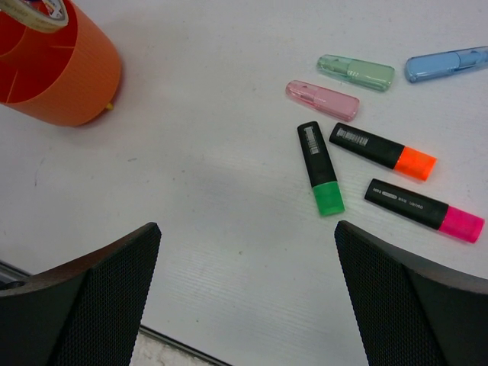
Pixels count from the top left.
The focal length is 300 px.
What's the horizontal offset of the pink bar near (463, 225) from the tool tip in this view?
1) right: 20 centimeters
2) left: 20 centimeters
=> 1)
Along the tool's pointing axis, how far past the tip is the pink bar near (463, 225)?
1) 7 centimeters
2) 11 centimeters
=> 1)
